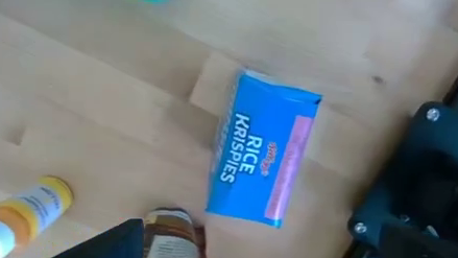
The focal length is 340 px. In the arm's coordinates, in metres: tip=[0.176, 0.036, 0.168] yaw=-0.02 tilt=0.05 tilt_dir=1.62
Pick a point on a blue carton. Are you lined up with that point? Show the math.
Blue carton: pixel (263, 162)
Spot straight below the gripper: (256, 178)
Offset right in the image ~ 0.003 m
Offset up in the image ~ 0.008 m
Image right, in the arm's axes = (cos(yaw), sin(yaw)) = (cos(-0.02), sin(-0.02)) = (1.000, -0.020)
Image up, in the arm's axes = (-sin(yaw), cos(yaw)) = (0.020, 1.000)
Move = offset right * image right + offset up * image up = 0.003 * (1.000, -0.020) + 0.008 * (0.020, 1.000) = (0.003, 0.008) m
New position = tip + move = (0.176, 0.036) + (0.003, 0.008) = (0.179, 0.044) m
Length of the move = sqrt(0.003**2 + 0.008**2) = 0.009 m
Lined up (within 0.02 m)? 0.009 < 0.02, so yes
